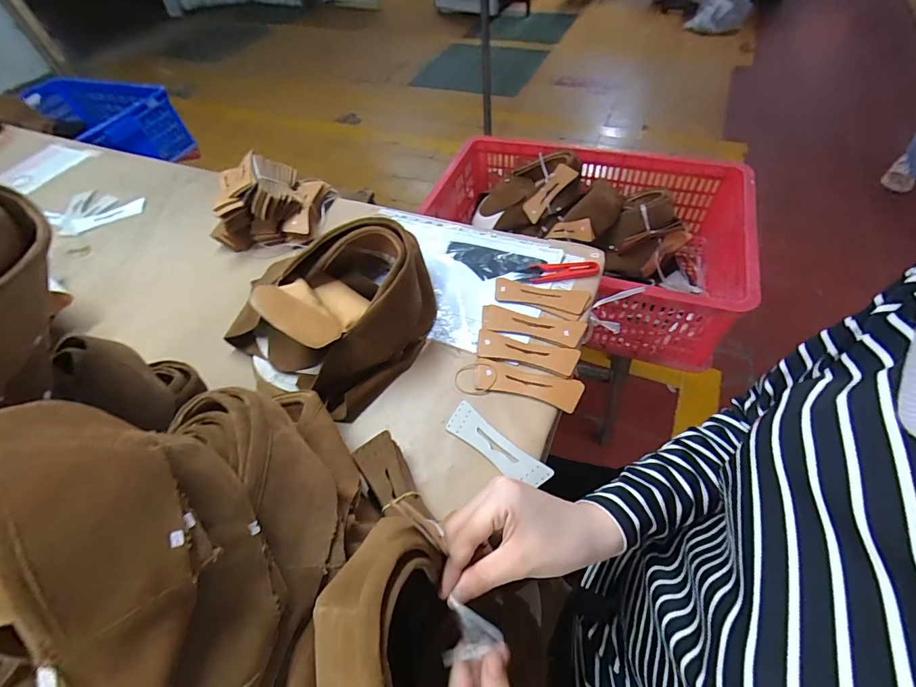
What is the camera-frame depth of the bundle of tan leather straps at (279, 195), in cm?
69.5
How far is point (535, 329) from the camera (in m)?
0.541
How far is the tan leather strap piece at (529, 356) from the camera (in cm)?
52.5
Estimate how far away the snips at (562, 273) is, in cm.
59.1
